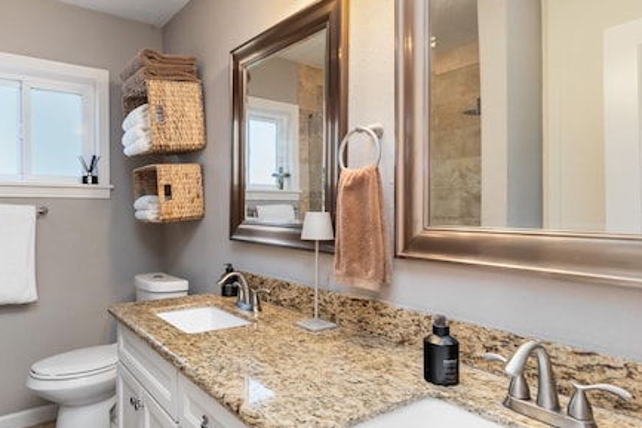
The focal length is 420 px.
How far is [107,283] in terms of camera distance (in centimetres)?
240

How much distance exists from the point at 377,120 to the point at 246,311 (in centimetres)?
86

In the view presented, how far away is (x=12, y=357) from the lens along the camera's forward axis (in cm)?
209

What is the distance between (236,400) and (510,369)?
0.51 meters

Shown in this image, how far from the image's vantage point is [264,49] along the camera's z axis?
1731 millimetres

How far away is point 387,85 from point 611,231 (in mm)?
677

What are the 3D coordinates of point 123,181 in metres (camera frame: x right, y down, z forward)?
(-1.21, -0.20, 2.46)

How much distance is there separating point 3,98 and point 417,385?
2517 mm

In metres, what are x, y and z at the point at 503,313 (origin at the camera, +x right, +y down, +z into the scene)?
(0.41, 0.23, 1.05)

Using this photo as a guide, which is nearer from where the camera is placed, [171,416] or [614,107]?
[614,107]

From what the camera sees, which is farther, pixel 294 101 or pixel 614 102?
pixel 294 101

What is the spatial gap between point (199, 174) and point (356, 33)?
1.15 meters

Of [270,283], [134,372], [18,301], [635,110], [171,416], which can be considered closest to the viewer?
[635,110]

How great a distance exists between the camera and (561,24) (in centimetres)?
97

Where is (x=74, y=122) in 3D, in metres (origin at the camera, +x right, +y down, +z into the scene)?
(-1.49, -0.56, 2.37)

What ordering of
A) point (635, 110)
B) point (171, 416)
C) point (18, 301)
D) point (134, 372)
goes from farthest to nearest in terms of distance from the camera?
1. point (18, 301)
2. point (134, 372)
3. point (171, 416)
4. point (635, 110)

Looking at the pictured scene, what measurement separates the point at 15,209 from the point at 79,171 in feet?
1.44

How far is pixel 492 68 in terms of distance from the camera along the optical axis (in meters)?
1.08

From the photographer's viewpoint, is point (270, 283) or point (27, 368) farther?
point (27, 368)

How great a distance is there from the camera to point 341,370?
3.32 feet

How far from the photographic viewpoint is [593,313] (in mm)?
920

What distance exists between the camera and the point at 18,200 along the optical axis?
6.87 feet

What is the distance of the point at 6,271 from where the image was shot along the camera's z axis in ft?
6.57
